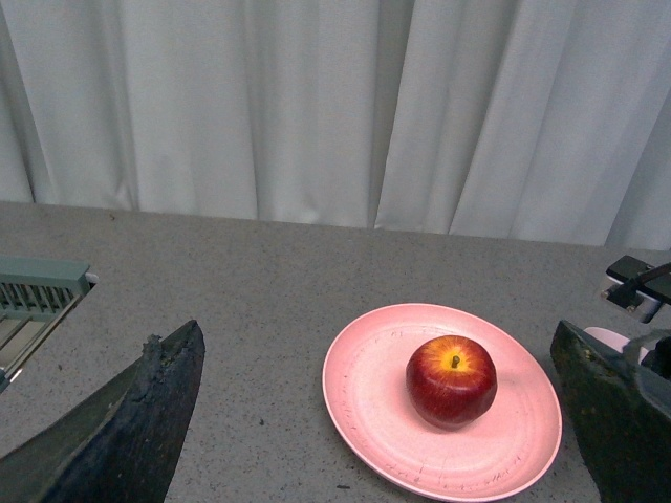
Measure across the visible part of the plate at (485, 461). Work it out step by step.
Physical size ≈ 22.3 cm
Opposite edges: (330, 347), (553, 458)
Apparent size = √((553 − 330)² + (458 − 347)²) = 249 px
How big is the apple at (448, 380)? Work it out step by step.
Physical size ≈ 8.0 cm
Opposite edges: (410, 400), (491, 360)
Apparent size = √((491 − 410)² + (400 − 360)²) = 90 px
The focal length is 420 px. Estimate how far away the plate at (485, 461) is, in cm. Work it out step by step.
Distance = focal length × physical size / apparent size = 420 × 22.3 / 249 = 37.6 cm
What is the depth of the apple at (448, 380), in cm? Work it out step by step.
Distance = focal length × physical size / apparent size = 420 × 8.0 / 90 = 37.3 cm
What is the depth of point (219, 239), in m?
0.67
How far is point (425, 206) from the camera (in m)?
0.69
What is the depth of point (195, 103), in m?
0.62
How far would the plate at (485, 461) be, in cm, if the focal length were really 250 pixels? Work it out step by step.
Distance = focal length × physical size / apparent size = 250 × 22.3 / 249 = 22.4 cm
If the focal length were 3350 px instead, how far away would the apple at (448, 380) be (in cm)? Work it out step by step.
Distance = focal length × physical size / apparent size = 3350 × 8.0 / 90 = 297.8 cm
